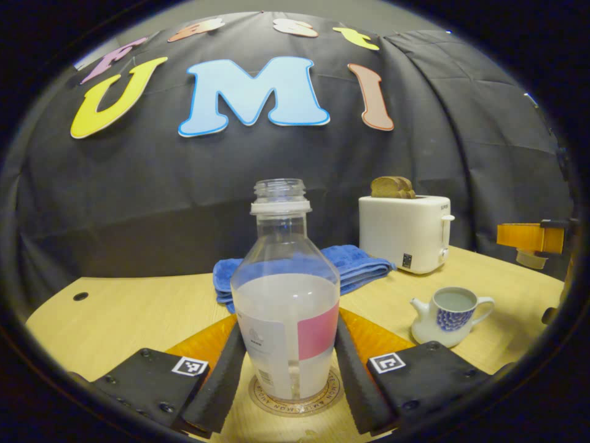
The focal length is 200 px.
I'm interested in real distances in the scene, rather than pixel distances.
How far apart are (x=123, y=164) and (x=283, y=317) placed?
0.51 metres

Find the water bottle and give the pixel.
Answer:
[285,289]

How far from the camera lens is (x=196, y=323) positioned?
0.785 feet

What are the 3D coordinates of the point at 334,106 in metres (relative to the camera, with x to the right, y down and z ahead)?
(0.105, -0.332, 0.413)

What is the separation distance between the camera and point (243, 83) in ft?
1.15

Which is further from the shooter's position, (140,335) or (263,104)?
(263,104)

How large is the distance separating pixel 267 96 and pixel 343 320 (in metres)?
0.49

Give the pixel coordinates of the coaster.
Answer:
[298,408]

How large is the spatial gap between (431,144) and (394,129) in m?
0.12

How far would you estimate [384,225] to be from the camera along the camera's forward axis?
0.38 metres

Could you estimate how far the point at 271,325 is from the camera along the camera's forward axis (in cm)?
8.0

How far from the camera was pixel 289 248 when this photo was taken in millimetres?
94

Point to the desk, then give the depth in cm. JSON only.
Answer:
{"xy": [136, 314], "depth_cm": 23.2}

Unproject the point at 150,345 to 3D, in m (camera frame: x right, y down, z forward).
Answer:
(-0.201, 0.200, 0.165)

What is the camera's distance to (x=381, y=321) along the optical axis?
217mm

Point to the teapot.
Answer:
(449, 315)

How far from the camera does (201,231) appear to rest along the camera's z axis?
390mm

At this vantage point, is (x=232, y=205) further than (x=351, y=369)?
Yes

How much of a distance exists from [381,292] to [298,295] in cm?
28.1

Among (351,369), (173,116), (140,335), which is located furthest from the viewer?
(173,116)

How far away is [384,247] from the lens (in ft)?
1.28
